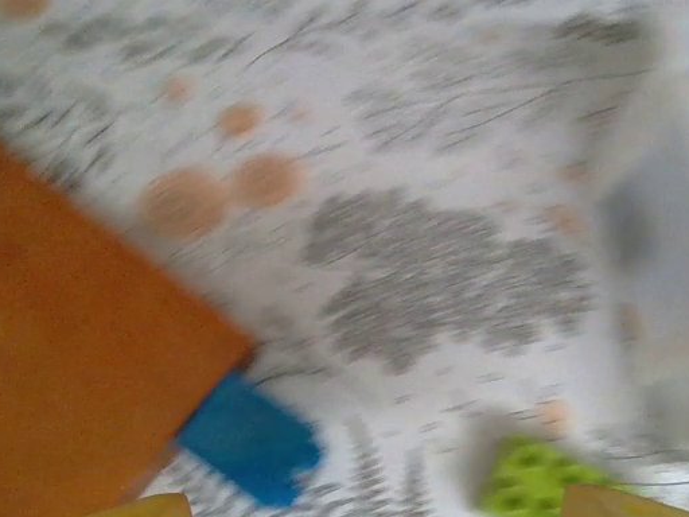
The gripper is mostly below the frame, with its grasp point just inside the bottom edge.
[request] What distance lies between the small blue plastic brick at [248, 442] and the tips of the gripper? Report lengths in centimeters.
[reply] 9.1 centimeters
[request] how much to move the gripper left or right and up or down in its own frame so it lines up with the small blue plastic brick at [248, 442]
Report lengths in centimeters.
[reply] left by 4.2 centimeters; down by 4.0 centimeters
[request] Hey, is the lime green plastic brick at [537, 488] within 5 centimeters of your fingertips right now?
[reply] no
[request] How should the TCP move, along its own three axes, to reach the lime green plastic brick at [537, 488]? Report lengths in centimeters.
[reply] right by 5.9 centimeters; down by 6.2 centimeters; forward by 7.3 centimeters
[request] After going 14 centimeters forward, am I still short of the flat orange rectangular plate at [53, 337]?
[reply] no
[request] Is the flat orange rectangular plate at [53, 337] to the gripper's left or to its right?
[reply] left
